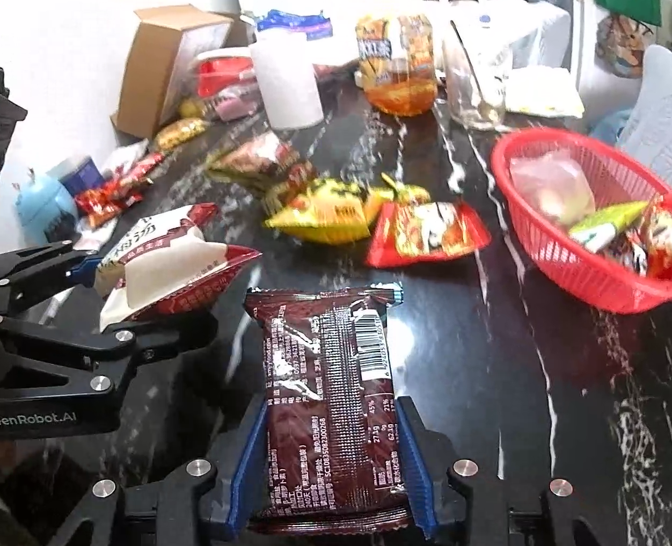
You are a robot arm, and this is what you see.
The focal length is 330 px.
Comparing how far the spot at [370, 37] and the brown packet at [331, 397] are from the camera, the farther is the spot at [370, 37].
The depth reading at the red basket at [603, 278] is 13.0cm.
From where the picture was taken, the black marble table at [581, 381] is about 13.9cm away.
